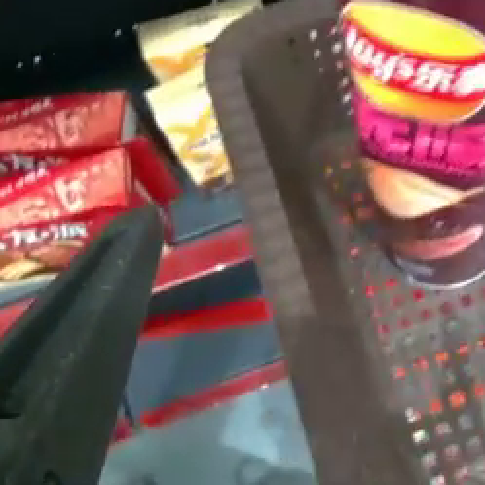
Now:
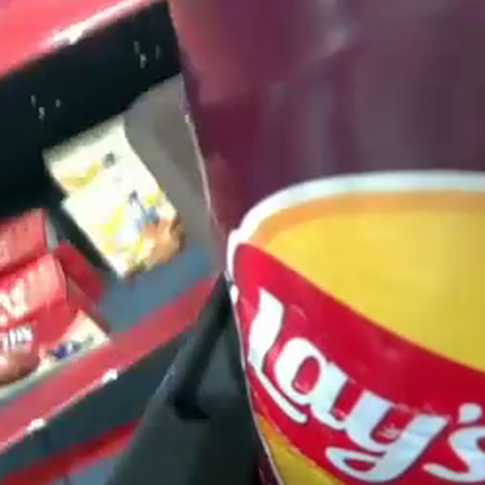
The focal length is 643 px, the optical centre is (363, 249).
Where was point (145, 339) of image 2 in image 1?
[208, 259]
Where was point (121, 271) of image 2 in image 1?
[198, 180]
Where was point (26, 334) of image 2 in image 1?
[79, 231]
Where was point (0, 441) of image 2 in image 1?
hidden
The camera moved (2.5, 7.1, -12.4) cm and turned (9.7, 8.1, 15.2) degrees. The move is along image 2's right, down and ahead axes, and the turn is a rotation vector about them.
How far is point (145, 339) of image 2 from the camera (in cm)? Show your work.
Same point in image 1: (208, 259)
Lens distortion: small
Corrected for the turn = (208, 259) rotated by (-9.7, -8.1, -15.2) degrees = (127, 427)
Parallax in y = 427 - 339 = 88 px
Pixels from centre = 427 - 249 = 178 px
Depth = (focal length * move down - pixels from centre * move ahead) / parallax = (643 * 7.1 - 178 * (-12.4)) / 88 = (4565.3 - (-2207.2)) / 88 = 6772.5 / 88 = 77.0 cm
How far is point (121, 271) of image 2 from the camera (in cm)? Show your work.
Same point in image 1: (198, 180)
Lens distortion: small
Corrected for the turn = (198, 180) rotated by (-9.7, -8.1, -15.2) degrees = (99, 348)
Parallax in y = 348 - 271 = 77 px
Pixels from centre = 348 - 249 = 99 px
Depth = (focal length * move down - pixels from centre * move ahead) / parallax = (643 * 7.1 - 99 * (-12.4)) / 77 = (4565.3 - (-1227.6)) / 77 = 5792.9 / 77 = 75.2 cm
